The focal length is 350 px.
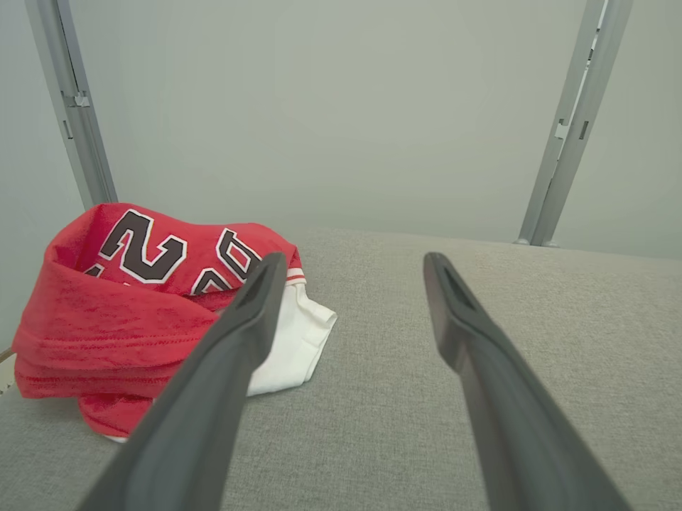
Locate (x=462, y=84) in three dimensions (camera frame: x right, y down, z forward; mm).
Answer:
(225, -319, 633)

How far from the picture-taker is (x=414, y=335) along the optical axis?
305 millimetres

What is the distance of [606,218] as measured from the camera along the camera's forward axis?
2.368ft

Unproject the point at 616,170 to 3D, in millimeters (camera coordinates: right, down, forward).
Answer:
(546, -169, 673)

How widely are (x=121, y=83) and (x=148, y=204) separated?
269 millimetres

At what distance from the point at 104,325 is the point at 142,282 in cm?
4.1

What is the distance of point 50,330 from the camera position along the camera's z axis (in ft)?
0.652

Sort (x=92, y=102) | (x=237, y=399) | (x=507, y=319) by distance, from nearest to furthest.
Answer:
1. (x=237, y=399)
2. (x=507, y=319)
3. (x=92, y=102)

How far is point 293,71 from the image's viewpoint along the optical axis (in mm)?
654

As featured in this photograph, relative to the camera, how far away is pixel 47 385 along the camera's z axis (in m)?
0.215

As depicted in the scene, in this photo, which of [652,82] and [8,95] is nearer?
[8,95]

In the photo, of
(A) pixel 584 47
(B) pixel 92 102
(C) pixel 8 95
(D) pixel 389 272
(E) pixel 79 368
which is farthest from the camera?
(B) pixel 92 102

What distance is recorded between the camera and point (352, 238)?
1.551 ft

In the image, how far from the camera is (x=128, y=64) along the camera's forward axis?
676 millimetres

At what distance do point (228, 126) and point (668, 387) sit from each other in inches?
30.23

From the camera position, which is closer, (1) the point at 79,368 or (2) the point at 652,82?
(1) the point at 79,368

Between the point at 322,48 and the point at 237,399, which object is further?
the point at 322,48

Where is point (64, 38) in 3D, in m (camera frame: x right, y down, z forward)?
(-0.548, -0.430, 0.645)

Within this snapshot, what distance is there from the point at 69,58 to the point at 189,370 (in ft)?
2.941

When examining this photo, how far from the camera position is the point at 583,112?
0.634m

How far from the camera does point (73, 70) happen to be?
2.219 feet

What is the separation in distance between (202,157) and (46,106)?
281mm

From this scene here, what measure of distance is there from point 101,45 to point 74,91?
0.116 m
